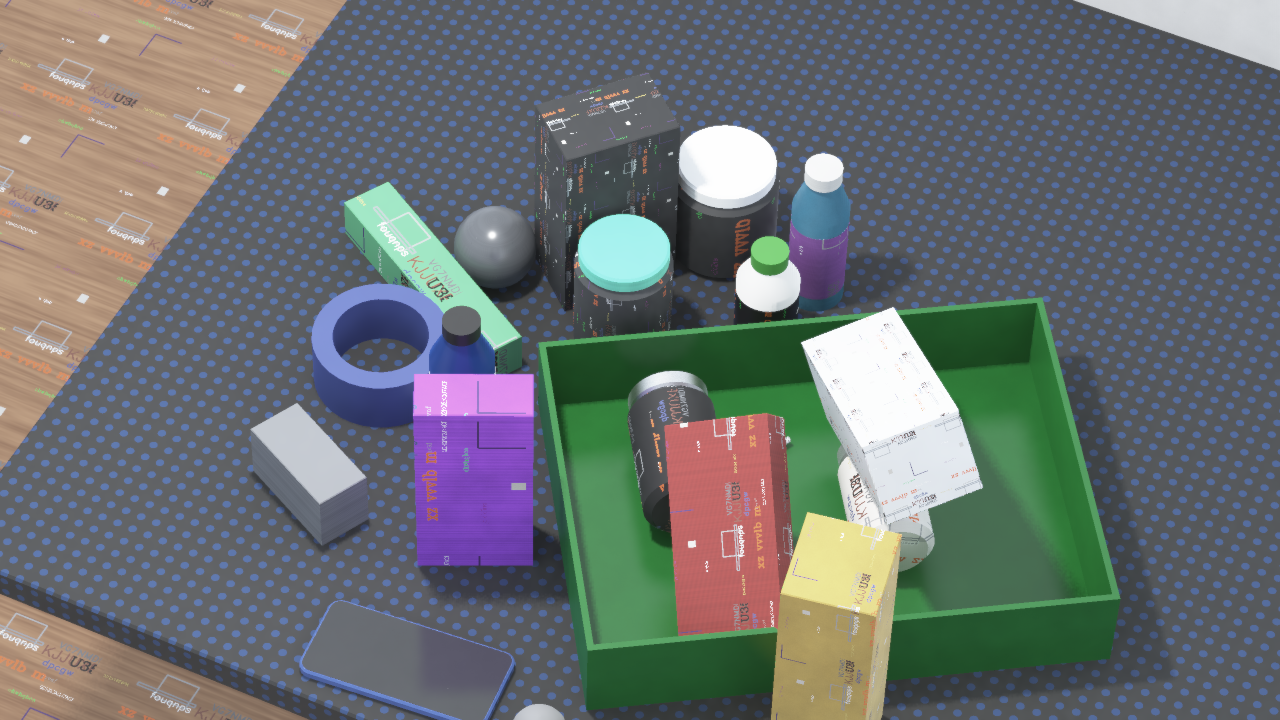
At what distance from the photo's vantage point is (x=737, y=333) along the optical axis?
3.390 m

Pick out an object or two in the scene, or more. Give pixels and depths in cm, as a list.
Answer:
- bottle (820,233): 342.8 cm

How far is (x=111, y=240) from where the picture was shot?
443.7 centimetres

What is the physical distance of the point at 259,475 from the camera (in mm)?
3374

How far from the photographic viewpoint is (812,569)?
120.17 inches

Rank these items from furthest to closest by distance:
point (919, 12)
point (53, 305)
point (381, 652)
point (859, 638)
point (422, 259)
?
point (53, 305) → point (919, 12) → point (422, 259) → point (381, 652) → point (859, 638)

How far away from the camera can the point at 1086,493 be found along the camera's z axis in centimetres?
328.8

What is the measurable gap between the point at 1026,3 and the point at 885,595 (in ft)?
2.755

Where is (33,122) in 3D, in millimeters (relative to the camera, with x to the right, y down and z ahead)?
(-636, -249, 4541)

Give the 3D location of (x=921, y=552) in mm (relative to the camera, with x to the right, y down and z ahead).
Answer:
(215, 147, 3304)

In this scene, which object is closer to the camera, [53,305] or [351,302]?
[351,302]

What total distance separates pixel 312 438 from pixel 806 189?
437mm

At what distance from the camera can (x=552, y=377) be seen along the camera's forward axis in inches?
133.88

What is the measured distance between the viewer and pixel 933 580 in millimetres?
3322

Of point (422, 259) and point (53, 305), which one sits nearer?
point (422, 259)

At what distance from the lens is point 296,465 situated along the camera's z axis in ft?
10.886

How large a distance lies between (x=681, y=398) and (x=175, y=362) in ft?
1.367

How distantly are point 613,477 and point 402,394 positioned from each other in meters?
0.177
